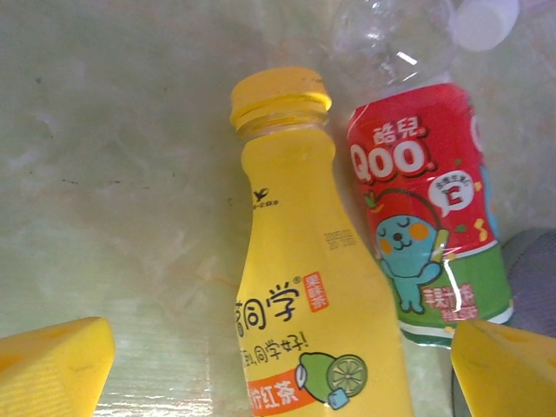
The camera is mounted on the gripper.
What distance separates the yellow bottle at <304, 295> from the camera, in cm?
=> 11.7 cm.
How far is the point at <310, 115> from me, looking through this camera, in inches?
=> 5.4 in.
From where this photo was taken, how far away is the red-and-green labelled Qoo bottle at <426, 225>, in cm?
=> 15.2 cm.
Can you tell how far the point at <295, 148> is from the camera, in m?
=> 0.134 m.
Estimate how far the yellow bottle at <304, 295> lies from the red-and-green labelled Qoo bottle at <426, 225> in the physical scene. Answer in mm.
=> 71 mm.
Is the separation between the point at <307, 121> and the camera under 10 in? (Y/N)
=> Y.
